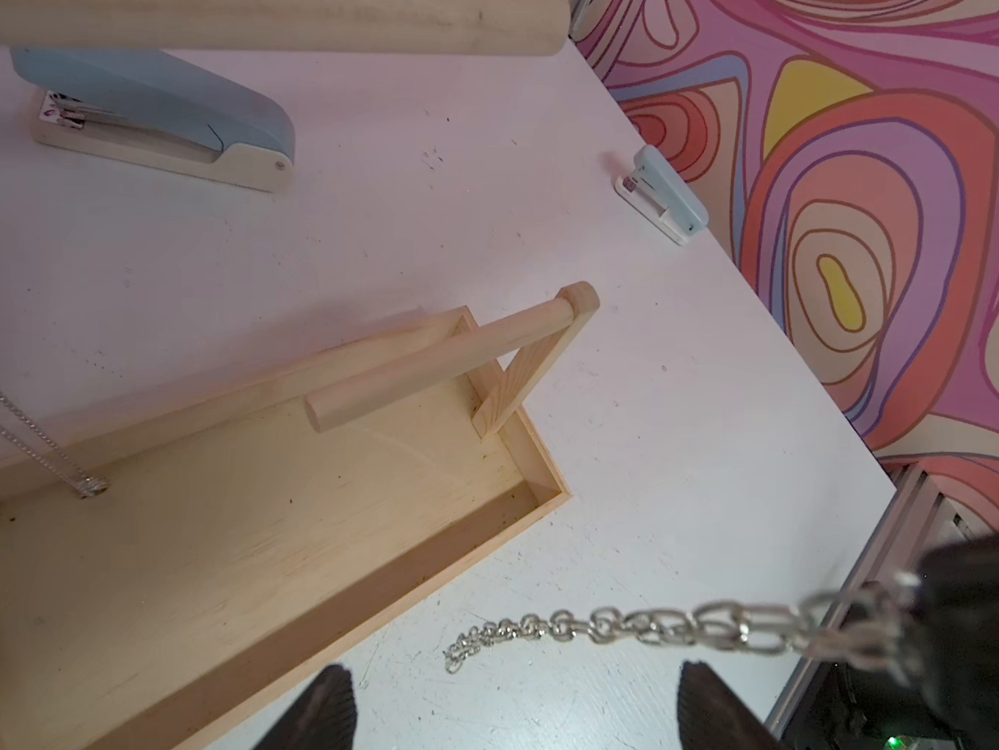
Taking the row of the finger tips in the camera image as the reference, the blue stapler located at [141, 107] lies above it.
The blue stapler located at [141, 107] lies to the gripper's left.
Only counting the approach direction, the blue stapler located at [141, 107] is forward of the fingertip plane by 29.1 cm.
